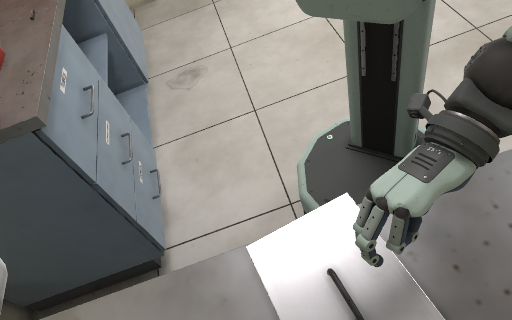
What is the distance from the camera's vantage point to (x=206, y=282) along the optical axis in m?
0.521

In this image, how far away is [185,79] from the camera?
2.241 meters

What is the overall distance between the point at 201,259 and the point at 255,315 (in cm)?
107.0

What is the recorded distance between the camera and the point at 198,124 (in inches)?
77.98

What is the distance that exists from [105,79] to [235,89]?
70.5 centimetres

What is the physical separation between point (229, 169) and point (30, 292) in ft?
3.018

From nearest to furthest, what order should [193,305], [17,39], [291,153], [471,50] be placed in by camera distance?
1. [193,305]
2. [17,39]
3. [291,153]
4. [471,50]

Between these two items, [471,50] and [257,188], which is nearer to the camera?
[257,188]

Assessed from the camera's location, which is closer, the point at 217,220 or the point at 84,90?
the point at 84,90

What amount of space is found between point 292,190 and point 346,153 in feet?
1.118

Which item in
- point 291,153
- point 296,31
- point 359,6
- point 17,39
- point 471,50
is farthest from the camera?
point 296,31

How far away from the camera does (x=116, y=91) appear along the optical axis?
6.992 ft

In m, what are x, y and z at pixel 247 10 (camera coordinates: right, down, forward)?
(-0.057, -1.008, 2.532)

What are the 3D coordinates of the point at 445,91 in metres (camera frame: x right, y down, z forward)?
(0.865, -0.313, 1.715)

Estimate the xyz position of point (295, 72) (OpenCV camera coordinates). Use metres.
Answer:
(0.215, -0.475, 2.041)

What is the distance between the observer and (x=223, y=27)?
2480mm

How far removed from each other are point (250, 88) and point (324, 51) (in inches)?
18.25

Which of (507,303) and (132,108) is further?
(132,108)

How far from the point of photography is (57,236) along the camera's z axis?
1.209 metres

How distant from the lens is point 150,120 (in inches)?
82.45

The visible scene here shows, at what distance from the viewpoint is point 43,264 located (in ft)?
4.278

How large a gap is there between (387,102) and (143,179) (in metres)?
0.948

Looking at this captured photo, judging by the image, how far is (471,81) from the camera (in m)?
0.345
